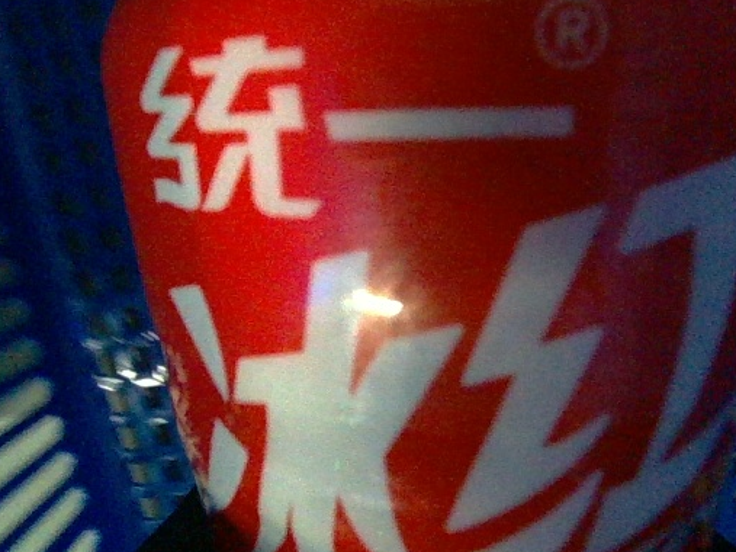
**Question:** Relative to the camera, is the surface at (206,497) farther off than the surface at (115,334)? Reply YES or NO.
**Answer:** NO

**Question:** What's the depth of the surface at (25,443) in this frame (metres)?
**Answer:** around 0.175 m

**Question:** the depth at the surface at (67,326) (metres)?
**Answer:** around 0.194 m

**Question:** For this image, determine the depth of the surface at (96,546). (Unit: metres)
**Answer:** around 0.196 m

